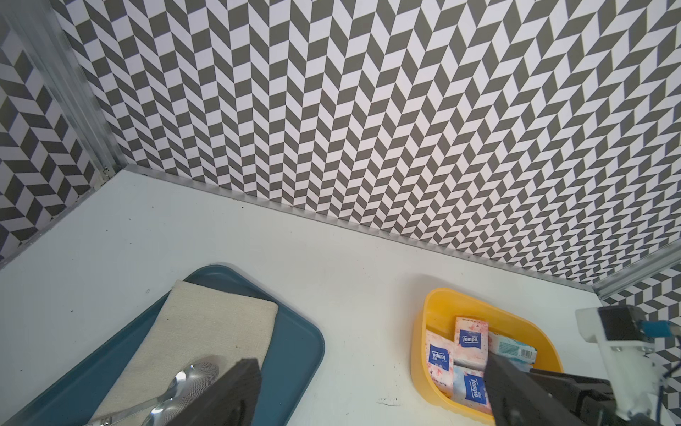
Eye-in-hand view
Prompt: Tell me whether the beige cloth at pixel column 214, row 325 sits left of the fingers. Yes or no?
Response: Yes.

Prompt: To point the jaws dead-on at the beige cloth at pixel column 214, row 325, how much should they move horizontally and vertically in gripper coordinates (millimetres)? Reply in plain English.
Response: The sideways and vertical offset from the gripper's axis to the beige cloth at pixel column 214, row 325 is 193 millimetres to the left and 173 millimetres down.

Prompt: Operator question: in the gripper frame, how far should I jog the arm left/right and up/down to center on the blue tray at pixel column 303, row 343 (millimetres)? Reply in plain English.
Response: To line the gripper up with the blue tray at pixel column 303, row 343 in its own frame, it should move 79 millimetres to the left and 221 millimetres down.

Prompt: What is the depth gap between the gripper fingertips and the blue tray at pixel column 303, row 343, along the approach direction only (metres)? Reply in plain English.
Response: Along the gripper's pointing direction, the blue tray at pixel column 303, row 343 lies ahead of the fingertips by 0.177 metres.

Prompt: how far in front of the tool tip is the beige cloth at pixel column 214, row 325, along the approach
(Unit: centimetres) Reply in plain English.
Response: For the fingertips to be even with the beige cloth at pixel column 214, row 325, the arm must advance 16.6 centimetres.

